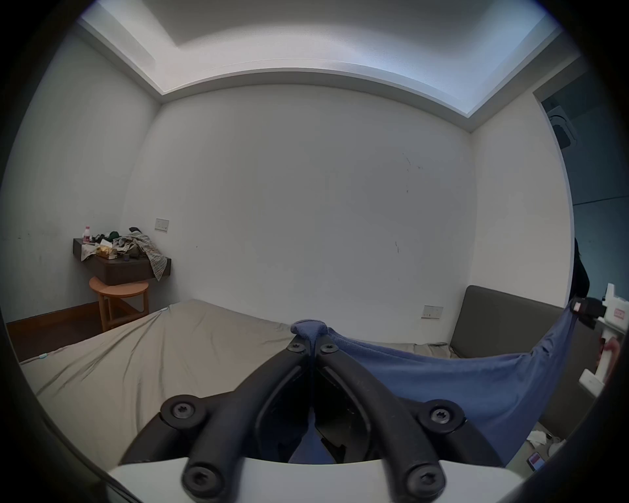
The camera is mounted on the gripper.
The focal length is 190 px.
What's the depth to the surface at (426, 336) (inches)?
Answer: 43.8 inches
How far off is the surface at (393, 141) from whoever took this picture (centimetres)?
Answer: 111.9 centimetres
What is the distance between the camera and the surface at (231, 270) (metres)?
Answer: 1.179 metres
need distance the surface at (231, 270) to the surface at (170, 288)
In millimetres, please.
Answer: 646 millimetres
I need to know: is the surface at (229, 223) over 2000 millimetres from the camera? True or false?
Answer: false
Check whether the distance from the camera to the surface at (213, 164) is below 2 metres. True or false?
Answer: true
